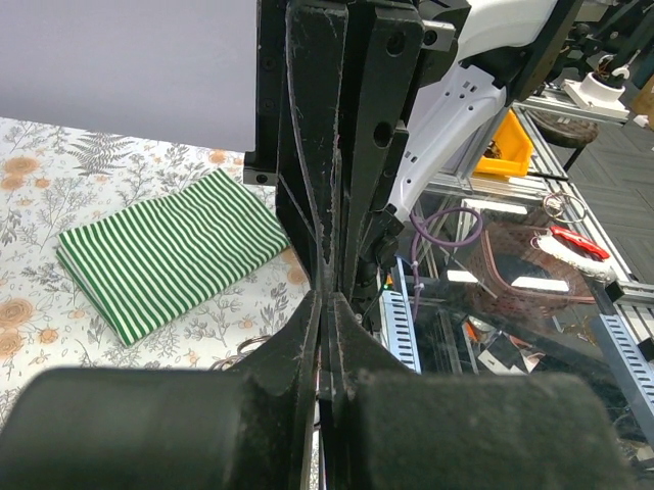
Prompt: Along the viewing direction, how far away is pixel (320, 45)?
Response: Approximately 5.5 in.

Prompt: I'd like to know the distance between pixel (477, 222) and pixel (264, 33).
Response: Estimated: 26.7 in.

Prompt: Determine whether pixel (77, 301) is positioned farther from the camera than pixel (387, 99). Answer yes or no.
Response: Yes

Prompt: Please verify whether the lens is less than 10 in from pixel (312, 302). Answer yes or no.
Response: Yes

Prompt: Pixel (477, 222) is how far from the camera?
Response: Its depth is about 29.7 in.

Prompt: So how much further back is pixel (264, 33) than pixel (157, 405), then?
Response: 4.7 in, approximately.

